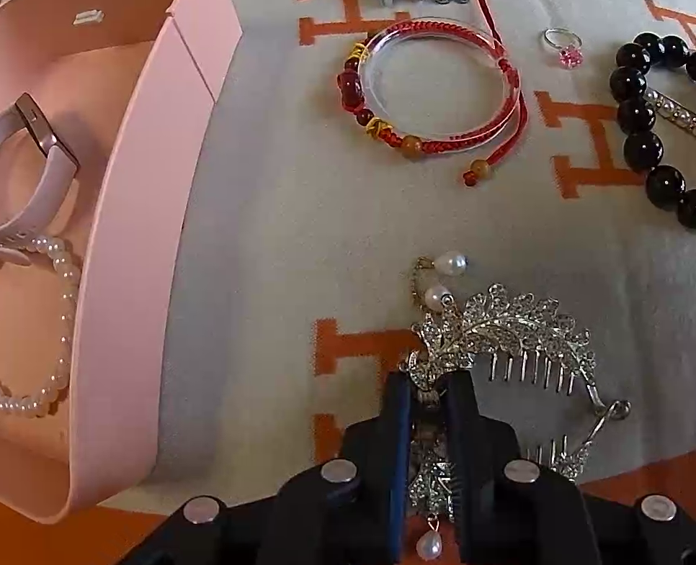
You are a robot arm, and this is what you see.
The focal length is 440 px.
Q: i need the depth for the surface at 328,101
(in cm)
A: Roughly 14.9 centimetres.
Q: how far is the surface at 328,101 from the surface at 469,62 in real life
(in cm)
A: My estimate is 5.6 centimetres.
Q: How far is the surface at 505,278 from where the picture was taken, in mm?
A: I'd say 132 millimetres.
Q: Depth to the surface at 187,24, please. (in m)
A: I'd say 0.115 metres.
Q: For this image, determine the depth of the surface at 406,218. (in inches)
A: 5.5 inches.
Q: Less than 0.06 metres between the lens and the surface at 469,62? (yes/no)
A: no
